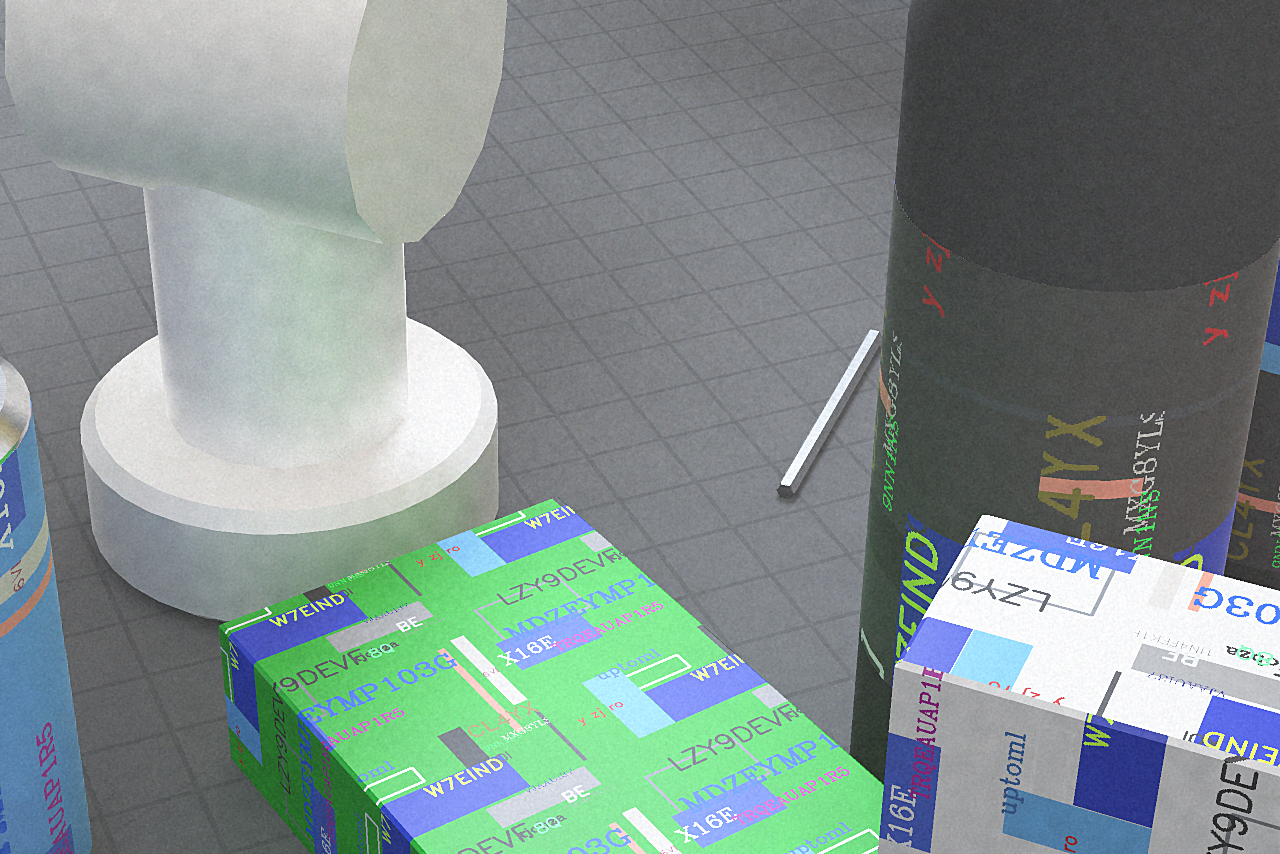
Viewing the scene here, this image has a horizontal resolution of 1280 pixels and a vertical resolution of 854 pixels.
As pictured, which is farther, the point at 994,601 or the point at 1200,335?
the point at 1200,335

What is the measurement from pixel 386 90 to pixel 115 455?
0.13 meters

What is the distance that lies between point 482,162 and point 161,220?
0.24 metres

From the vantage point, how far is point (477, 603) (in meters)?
0.57

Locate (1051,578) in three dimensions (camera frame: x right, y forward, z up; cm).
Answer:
(5.8, 35.9, -2.1)

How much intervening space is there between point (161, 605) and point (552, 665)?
0.13m

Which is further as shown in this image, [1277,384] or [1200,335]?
[1277,384]

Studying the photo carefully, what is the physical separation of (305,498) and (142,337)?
0.481ft

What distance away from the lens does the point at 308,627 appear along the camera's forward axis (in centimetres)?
56.3

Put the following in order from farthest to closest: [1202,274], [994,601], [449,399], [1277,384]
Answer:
[449,399] > [1277,384] > [1202,274] > [994,601]

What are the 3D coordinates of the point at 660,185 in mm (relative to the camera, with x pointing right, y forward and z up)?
(7, 819, 77)

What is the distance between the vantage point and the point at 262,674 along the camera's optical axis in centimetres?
55.1

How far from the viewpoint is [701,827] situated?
1.680 ft

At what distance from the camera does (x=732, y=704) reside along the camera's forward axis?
54.4 cm

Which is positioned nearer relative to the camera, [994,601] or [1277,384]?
[994,601]

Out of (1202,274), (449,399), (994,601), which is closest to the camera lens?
(994,601)

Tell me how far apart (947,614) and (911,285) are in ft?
0.52

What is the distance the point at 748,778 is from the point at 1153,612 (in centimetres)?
18.4

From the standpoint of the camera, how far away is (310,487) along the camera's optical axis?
0.62 metres

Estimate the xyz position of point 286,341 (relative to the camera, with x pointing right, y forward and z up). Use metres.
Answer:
(-0.083, 0.604, 0.020)

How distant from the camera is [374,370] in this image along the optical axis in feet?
2.04

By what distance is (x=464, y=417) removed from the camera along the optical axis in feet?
2.11

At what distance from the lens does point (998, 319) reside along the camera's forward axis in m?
0.48
